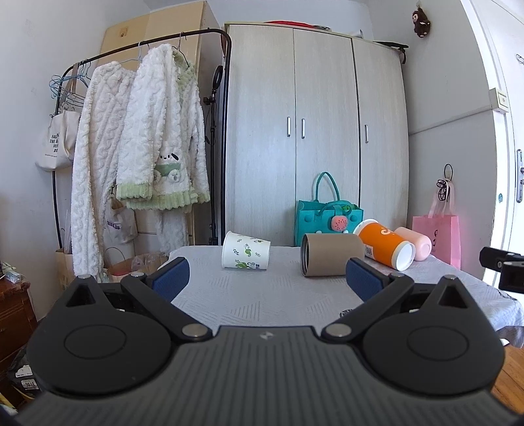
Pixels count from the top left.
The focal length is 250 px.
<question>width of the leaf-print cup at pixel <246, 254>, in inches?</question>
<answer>Approximately 2.3 inches.</answer>
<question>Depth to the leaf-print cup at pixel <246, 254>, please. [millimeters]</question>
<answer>Approximately 418 millimeters.</answer>
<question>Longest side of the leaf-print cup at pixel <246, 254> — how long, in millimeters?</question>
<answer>Approximately 83 millimeters.</answer>
